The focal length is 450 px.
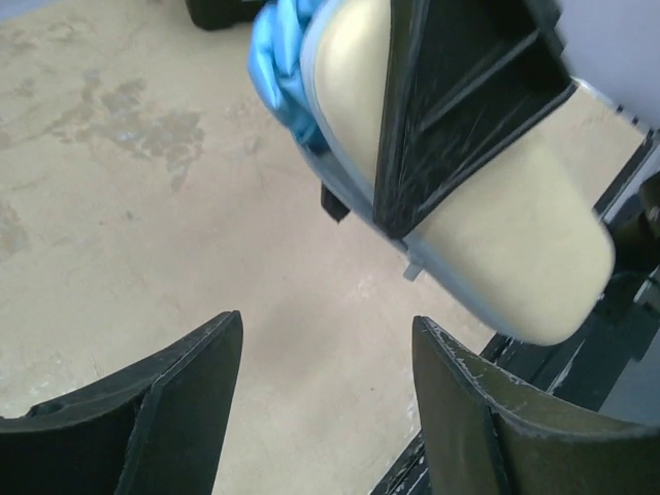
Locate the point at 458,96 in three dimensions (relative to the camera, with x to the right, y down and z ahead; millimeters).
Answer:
(42, -49, 144)

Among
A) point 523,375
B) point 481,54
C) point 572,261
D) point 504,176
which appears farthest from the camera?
point 523,375

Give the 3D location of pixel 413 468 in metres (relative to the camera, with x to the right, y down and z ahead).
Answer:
(0.078, 0.207, 0.410)

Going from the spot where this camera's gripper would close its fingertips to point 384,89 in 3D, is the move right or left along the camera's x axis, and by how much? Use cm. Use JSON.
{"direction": "right", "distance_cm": 1.9}

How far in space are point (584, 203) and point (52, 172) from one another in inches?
20.37

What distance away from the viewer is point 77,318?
432 mm

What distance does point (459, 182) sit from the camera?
0.152 m

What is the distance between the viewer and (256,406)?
41.9cm

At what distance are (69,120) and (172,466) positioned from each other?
0.548 m

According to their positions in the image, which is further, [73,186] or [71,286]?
[73,186]

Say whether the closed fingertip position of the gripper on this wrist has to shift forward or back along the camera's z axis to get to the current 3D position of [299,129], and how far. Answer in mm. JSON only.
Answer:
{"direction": "forward", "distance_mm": 23}

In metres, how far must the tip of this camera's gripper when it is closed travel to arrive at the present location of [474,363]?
0.060

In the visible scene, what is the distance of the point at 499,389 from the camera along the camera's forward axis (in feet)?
0.271

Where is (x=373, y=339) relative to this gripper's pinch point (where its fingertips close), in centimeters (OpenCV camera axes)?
(4.7, 7.1, 31.3)

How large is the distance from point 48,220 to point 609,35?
2.639 feet

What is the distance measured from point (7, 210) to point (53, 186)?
1.91 inches

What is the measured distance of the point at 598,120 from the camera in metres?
0.651

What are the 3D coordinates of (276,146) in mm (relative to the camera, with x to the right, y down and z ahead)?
(-65, -123, 550)

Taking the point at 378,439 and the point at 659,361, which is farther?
the point at 659,361

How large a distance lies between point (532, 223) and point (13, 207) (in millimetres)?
506

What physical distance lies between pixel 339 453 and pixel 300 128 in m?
0.337

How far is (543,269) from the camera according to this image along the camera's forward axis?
0.187 metres

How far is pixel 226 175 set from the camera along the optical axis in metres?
0.522

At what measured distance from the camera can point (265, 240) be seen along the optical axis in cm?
49.4

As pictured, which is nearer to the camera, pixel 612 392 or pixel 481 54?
pixel 481 54

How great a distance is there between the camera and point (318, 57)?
0.471 ft

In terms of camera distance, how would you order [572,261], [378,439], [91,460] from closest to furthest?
[91,460]
[572,261]
[378,439]
